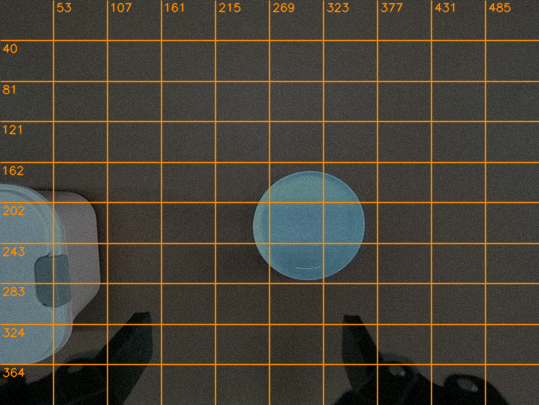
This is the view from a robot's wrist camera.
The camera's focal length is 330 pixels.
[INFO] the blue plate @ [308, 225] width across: 18 cm
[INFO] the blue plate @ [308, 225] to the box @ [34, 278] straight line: 39 cm
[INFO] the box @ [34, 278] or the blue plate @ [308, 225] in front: The box
